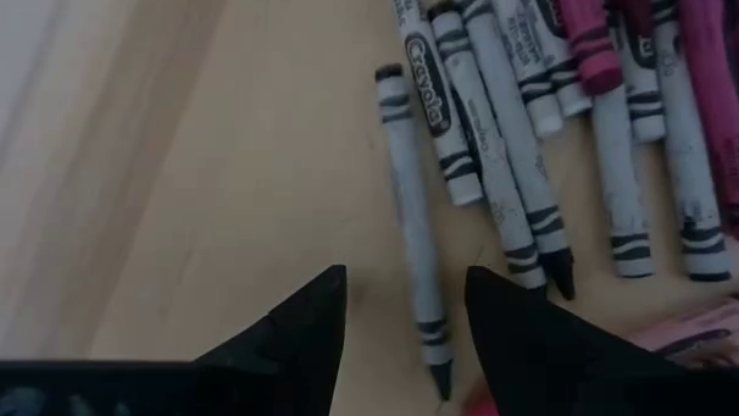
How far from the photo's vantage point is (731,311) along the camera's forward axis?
9.9 centimetres

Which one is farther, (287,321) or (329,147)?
(329,147)

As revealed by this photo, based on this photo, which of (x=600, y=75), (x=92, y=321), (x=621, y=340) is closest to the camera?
(x=621, y=340)

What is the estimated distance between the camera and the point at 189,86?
0.118 m

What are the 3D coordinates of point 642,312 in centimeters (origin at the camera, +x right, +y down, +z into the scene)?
(7.4, 2.9, 10.5)

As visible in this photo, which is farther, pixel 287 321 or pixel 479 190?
pixel 479 190

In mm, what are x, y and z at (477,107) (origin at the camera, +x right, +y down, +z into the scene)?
(29, -26, 105)

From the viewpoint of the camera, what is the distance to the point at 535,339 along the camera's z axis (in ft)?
0.228

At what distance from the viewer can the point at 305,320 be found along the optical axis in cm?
7.1

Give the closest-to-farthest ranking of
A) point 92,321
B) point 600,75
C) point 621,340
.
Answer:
point 621,340 → point 600,75 → point 92,321

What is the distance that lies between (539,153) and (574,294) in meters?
0.039

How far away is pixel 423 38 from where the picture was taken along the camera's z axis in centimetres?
10.7

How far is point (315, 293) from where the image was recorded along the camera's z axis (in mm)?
84

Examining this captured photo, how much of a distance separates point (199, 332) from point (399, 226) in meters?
0.066

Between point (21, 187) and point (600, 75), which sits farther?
point (21, 187)

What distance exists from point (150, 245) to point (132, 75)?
0.052 metres

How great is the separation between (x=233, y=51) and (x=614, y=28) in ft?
0.345

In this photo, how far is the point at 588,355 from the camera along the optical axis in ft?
0.195

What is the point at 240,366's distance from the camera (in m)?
0.054

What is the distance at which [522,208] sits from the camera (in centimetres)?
10.5

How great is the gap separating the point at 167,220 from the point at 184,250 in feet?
0.034

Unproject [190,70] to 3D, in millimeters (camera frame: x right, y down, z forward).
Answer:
(-53, -41, 118)

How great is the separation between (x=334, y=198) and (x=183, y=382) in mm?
81
